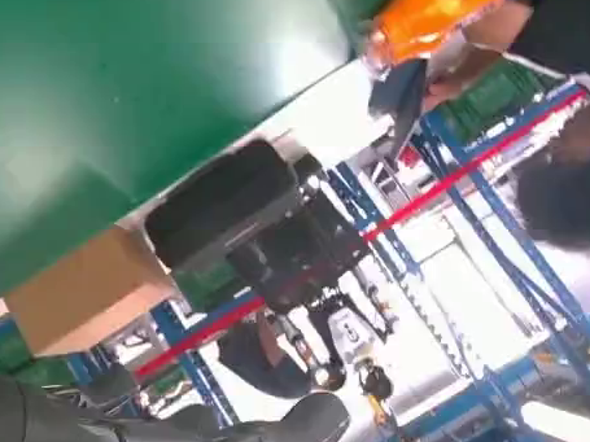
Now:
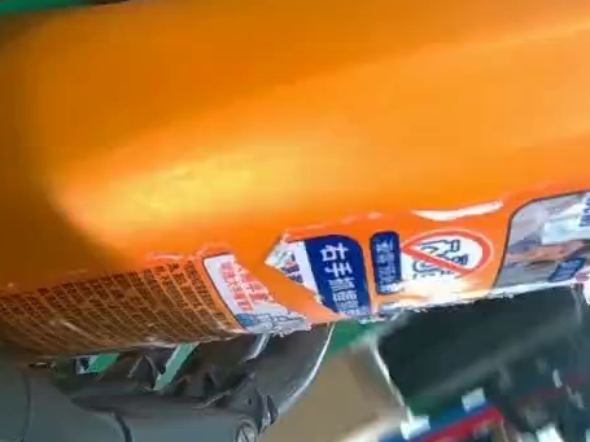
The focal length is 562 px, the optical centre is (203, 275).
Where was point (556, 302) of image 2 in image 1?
[287, 181]
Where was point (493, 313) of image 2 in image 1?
[238, 190]
